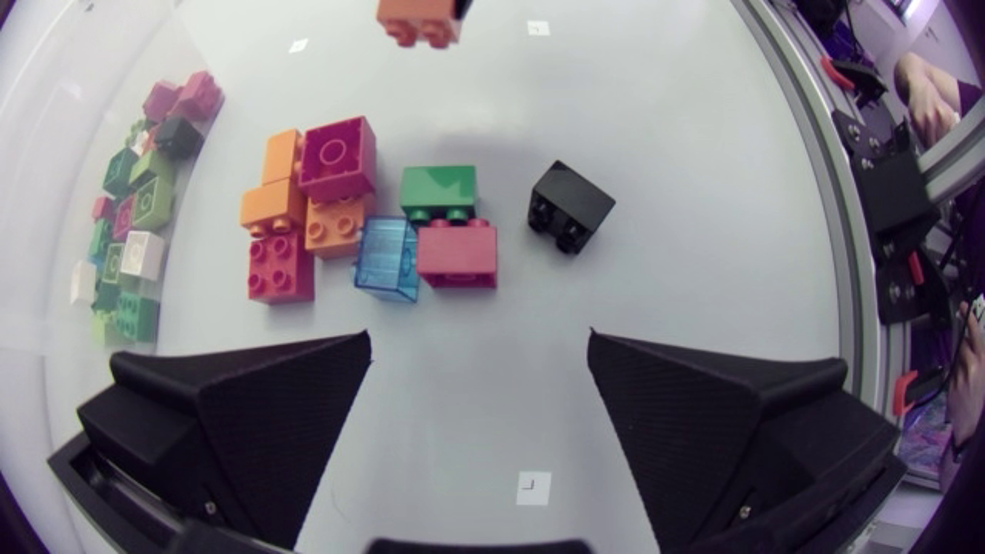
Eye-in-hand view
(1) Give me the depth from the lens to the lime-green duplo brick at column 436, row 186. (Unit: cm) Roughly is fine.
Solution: About 14 cm.
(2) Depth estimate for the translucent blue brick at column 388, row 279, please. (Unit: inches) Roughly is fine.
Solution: The depth is 5 in.
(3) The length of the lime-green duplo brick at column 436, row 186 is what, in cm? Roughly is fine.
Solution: I make the lime-green duplo brick at column 436, row 186 about 3 cm.
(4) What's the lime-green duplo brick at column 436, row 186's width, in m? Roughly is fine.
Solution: I'd say 0.02 m.
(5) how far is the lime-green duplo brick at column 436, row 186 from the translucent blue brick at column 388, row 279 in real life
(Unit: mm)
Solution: It's about 43 mm.
